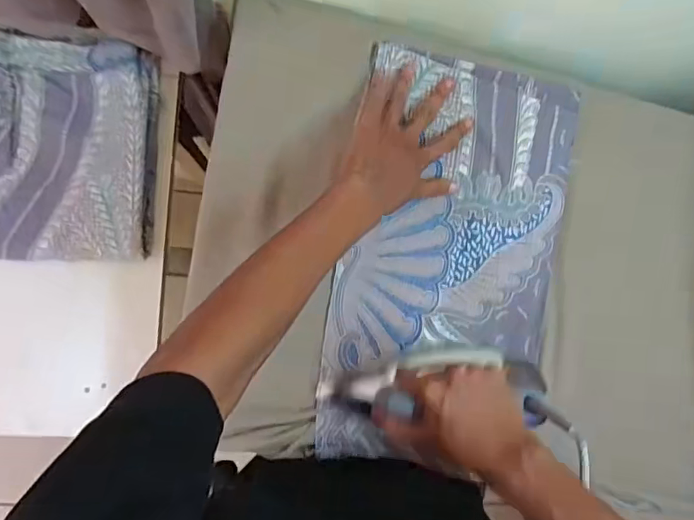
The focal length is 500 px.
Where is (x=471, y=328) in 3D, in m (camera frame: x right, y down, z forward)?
(0.139, 0.075, 0.538)

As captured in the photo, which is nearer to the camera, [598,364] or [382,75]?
[382,75]

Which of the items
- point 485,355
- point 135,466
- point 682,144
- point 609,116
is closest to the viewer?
point 135,466

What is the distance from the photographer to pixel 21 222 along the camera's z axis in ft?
2.056

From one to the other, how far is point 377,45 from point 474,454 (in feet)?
1.390

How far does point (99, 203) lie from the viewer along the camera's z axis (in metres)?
0.616

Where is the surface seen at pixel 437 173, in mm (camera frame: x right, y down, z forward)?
(100, -93, 549)

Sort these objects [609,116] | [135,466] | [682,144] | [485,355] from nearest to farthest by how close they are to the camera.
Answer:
[135,466] → [485,355] → [682,144] → [609,116]

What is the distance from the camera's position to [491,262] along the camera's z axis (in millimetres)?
544

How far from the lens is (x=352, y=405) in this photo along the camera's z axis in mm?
517

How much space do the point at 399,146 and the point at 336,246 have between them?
0.155 meters

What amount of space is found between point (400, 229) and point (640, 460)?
443mm

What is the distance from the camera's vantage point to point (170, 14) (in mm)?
537

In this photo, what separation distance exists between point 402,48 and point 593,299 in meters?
0.418

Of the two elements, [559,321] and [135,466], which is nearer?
[135,466]

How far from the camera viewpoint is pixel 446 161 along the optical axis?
21.75 inches

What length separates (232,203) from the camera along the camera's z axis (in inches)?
21.14

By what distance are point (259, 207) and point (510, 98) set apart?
299 mm

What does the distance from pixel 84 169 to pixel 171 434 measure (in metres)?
0.434

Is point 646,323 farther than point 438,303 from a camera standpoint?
Yes

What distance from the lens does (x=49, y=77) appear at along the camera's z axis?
635 mm

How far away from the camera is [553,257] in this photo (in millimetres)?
545

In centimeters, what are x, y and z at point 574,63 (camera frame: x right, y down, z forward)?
(33.9, -28.9, 74.3)
